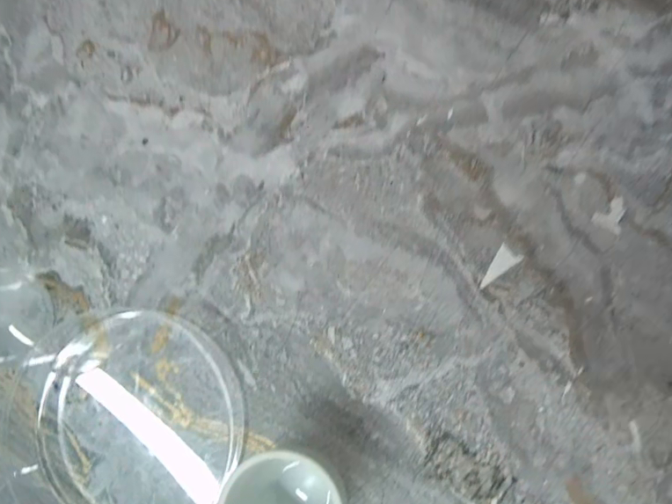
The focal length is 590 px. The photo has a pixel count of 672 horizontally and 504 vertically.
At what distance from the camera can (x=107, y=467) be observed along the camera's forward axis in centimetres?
25.4

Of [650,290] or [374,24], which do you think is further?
[374,24]

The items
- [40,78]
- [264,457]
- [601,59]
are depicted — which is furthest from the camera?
[40,78]

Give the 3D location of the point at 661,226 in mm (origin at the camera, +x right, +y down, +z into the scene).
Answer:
(131, -10, 221)

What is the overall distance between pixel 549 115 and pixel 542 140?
0.01m

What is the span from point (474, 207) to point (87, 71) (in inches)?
6.76

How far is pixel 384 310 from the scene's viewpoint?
23.9cm

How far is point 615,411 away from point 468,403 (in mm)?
59

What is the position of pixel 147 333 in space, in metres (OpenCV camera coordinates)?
(-0.075, 0.032, 0.257)

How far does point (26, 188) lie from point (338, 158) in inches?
5.18

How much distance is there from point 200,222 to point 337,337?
0.236 feet

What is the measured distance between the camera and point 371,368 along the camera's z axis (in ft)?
0.78

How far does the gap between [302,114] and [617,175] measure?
13.2 centimetres

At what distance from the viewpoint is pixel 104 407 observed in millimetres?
257

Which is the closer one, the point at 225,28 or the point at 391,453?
the point at 391,453

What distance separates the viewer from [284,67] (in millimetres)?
257

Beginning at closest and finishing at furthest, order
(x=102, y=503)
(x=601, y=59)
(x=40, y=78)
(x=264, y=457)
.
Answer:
(x=264, y=457), (x=601, y=59), (x=102, y=503), (x=40, y=78)

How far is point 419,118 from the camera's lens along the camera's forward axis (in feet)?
0.80

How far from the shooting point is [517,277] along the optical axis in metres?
0.23

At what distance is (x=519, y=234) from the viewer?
232mm

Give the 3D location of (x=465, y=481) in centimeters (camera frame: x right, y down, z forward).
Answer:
(5.2, 8.6, 22.7)

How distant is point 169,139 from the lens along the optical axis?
0.26 m

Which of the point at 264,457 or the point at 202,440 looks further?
the point at 202,440
